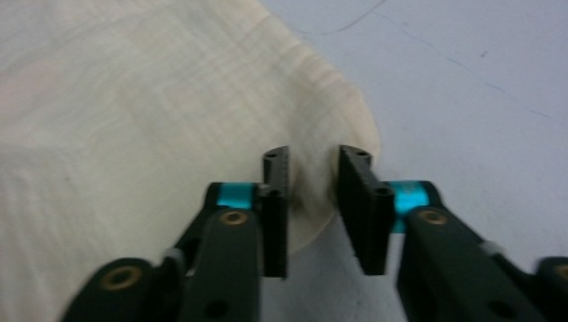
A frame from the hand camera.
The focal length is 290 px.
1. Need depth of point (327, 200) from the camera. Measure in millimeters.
95 mm
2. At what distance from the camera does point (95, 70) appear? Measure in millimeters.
140 mm
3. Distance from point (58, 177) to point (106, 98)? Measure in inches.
1.6 in
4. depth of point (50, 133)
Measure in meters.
0.127 m
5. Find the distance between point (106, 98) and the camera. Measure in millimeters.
133 mm
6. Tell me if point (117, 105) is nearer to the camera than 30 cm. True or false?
true
